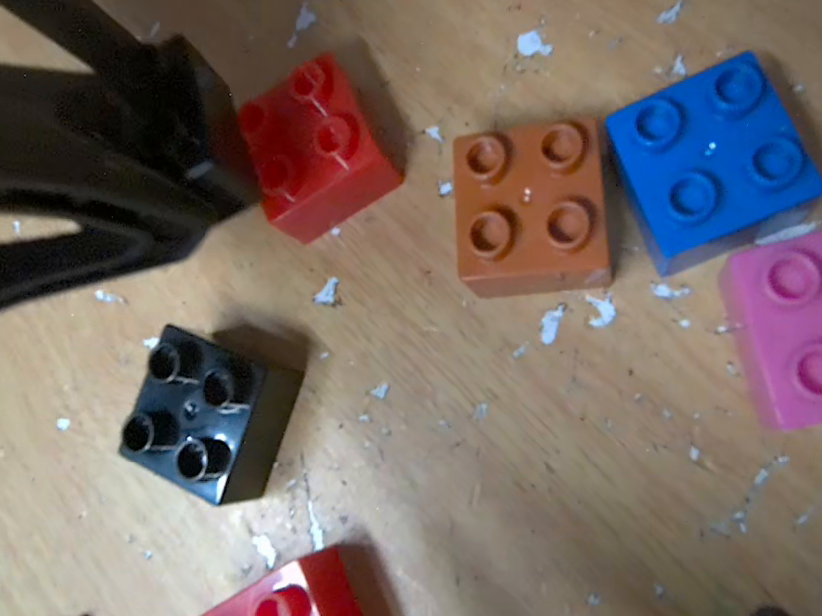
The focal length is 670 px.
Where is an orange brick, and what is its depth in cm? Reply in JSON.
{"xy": [533, 231], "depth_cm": 14.1}
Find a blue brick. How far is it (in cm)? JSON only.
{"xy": [712, 156], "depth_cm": 13.3}
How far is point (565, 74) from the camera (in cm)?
16.6
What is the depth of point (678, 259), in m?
0.135
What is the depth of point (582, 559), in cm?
14.2
